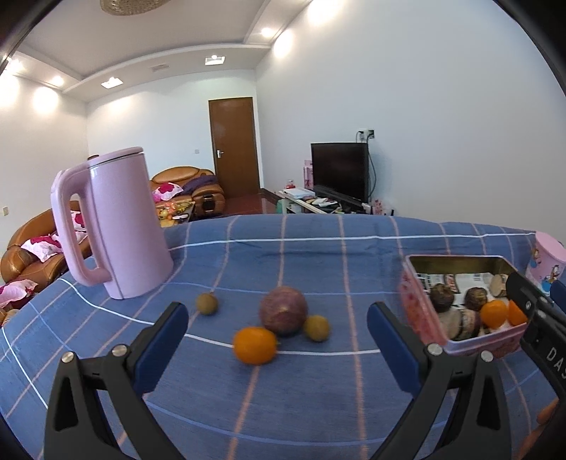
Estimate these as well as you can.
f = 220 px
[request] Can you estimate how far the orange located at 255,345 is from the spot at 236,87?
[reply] 15.3ft
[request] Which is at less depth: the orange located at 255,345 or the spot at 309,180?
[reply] the orange located at 255,345
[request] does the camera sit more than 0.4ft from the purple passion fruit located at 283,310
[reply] yes
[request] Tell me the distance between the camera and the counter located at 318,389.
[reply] 0.5ft
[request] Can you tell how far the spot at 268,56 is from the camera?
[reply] 8.9ft
